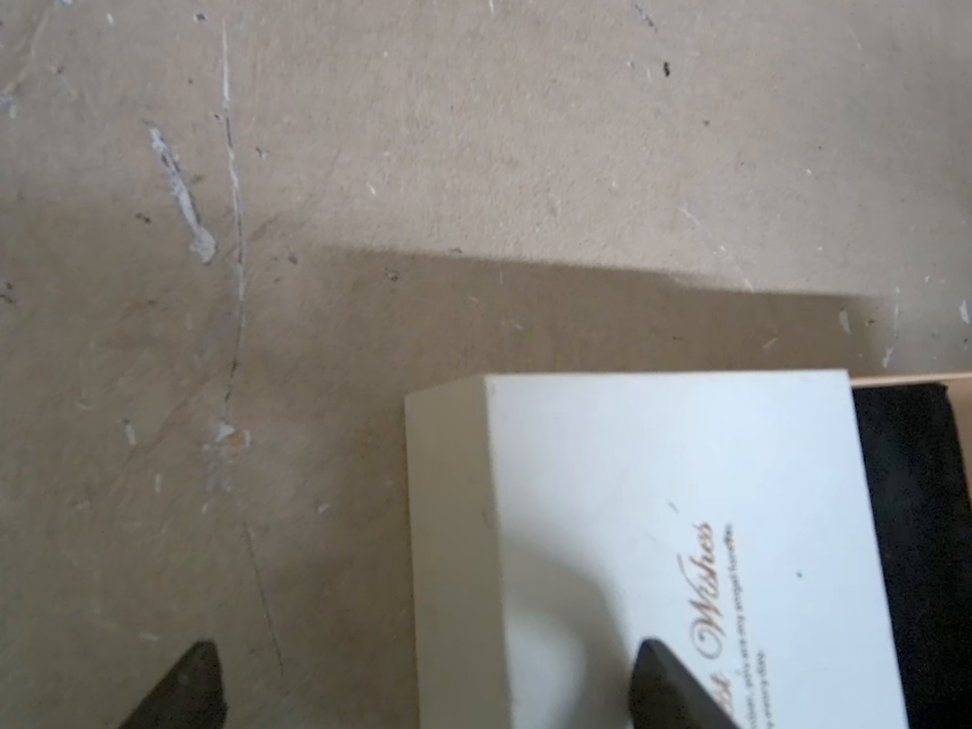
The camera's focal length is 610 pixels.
Lining the jaws up with the box at (x=629, y=506) requires a translation of 0.03 m to the right and 0.02 m up.
The estimated depth of the box at (x=629, y=506) from the camera is 0.10 m.
